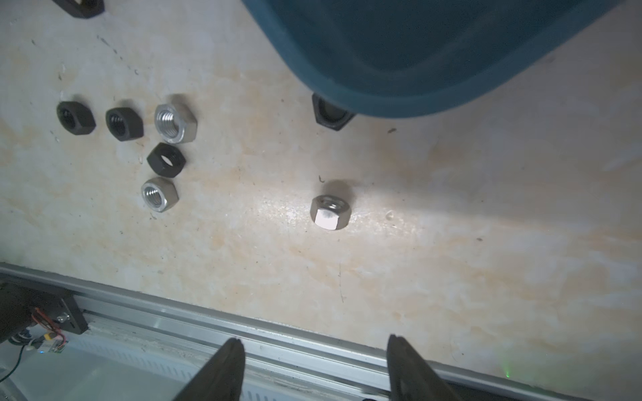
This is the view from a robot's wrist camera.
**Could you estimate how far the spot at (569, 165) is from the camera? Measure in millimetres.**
It's about 114 millimetres away.

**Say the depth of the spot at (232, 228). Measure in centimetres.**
Around 18.9 centimetres.

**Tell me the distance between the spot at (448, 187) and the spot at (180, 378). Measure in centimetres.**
About 38.5 centimetres, straight-line.

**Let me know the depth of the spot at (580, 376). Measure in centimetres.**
About 15.7 centimetres.

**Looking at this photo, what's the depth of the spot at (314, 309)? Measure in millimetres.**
200 millimetres or so.

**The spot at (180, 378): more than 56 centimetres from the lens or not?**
No.

